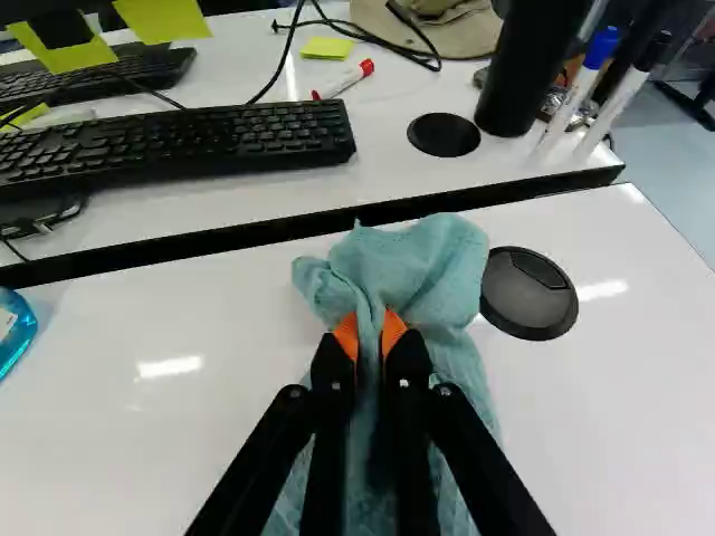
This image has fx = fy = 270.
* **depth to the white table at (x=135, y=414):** 7 in
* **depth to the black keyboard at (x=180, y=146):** 11 in
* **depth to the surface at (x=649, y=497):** 6 in
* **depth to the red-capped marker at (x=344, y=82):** 15 in
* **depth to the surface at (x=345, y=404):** 5 in
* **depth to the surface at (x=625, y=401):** 7 in
